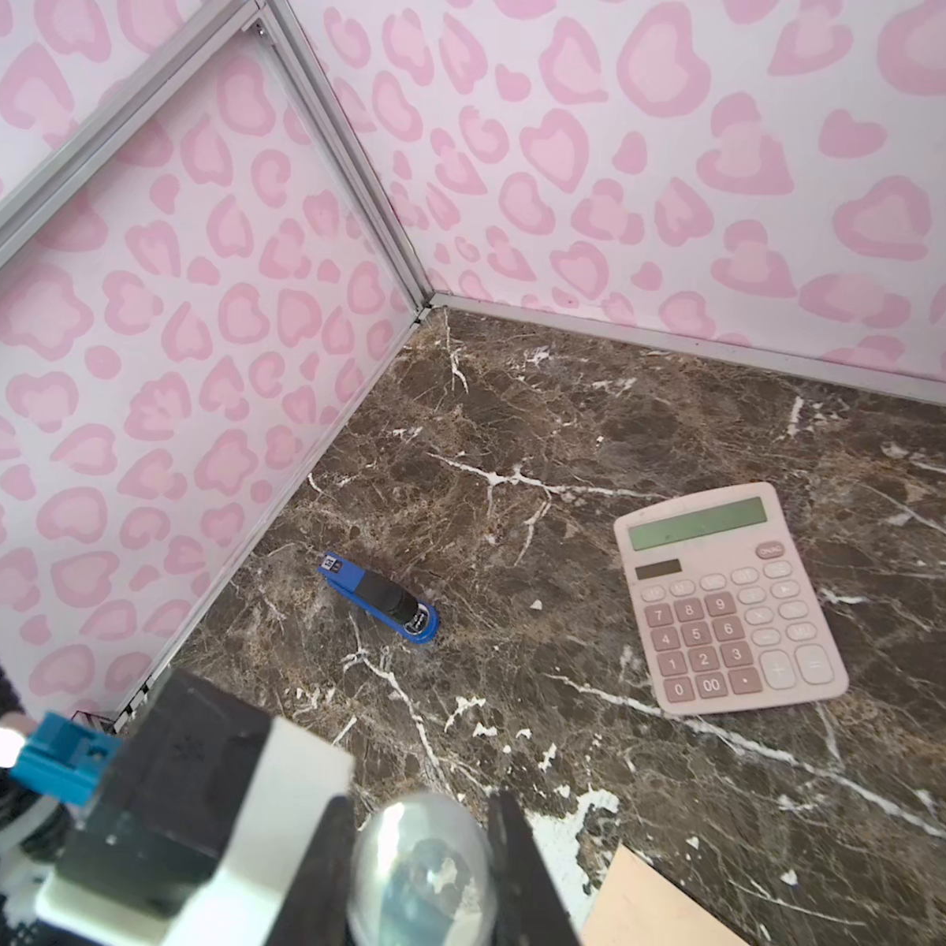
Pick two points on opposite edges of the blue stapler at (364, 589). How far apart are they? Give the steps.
Physical span ≈ 14.2 cm
Edge pixels: (320, 564), (436, 631)
Apparent span = √((436 - 320)² + (631 - 564)²) = 134 px
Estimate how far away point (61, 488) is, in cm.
60.1
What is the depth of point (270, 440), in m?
0.759
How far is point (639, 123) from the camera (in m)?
0.437
